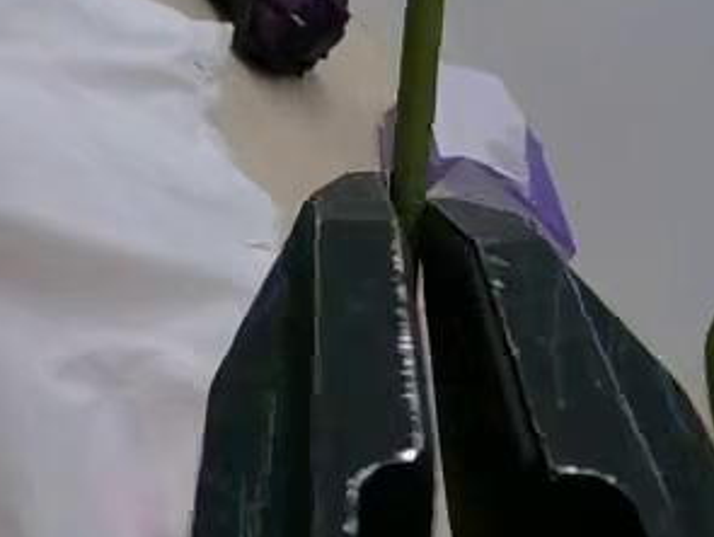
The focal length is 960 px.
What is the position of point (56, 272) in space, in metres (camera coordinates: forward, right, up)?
(0.277, -0.087, -0.001)

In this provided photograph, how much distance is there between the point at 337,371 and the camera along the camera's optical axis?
0.067 m

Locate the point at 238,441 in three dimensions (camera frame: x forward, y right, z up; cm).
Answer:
(6.5, -0.8, -1.1)

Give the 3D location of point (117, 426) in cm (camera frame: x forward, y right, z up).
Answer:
(26.7, -6.6, -4.3)

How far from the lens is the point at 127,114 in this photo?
1.114 ft

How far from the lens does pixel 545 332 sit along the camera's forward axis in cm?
7.0

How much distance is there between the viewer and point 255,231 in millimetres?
351

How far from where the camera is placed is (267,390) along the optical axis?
0.067m

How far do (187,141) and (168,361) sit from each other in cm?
10.3

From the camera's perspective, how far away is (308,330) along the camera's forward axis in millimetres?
70

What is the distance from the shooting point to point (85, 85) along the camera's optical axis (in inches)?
13.10

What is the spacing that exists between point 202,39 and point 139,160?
9.0cm

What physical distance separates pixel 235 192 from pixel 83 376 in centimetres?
11.2

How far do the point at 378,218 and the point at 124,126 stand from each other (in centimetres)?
26.8

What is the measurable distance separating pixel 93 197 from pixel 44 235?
28 mm

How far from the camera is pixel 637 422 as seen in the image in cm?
6.6

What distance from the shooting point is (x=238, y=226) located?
345mm

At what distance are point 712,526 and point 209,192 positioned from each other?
29.8 cm
